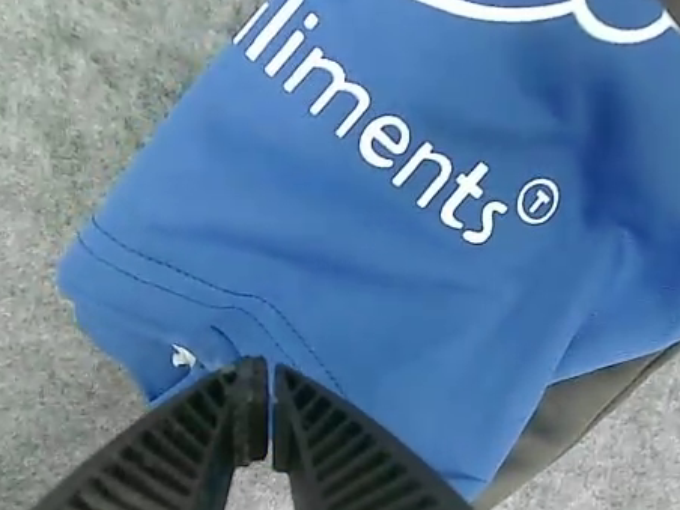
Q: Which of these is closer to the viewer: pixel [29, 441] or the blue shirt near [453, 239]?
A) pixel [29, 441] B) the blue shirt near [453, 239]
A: B
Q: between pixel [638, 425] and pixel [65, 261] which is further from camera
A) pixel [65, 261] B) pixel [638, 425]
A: B
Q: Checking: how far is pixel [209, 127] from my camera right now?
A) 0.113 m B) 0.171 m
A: B
